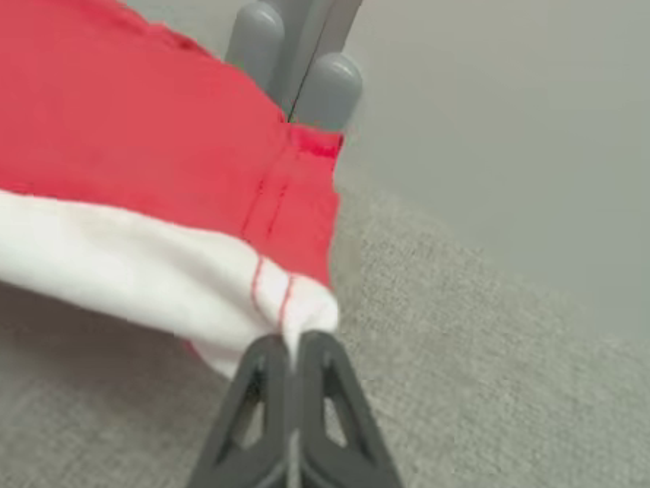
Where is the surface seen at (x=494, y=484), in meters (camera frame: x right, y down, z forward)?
(0.042, 0.060, 0.180)

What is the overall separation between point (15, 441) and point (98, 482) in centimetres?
1.9

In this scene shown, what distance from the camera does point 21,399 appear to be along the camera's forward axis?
145 mm

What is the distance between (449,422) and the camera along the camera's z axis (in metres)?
0.188

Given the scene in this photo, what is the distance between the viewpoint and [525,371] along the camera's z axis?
21.4 cm

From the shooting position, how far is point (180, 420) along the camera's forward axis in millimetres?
156

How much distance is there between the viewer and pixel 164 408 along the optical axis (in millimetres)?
156

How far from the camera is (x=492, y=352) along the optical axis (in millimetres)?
215

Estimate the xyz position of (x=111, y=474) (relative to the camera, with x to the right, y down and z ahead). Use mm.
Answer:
(-43, 47, 142)

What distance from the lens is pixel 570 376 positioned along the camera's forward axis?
0.221 metres

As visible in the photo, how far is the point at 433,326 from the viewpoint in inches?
8.41

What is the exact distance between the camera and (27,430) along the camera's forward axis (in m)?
0.141

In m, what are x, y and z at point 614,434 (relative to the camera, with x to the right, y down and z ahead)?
(0.083, 0.055, 0.211)
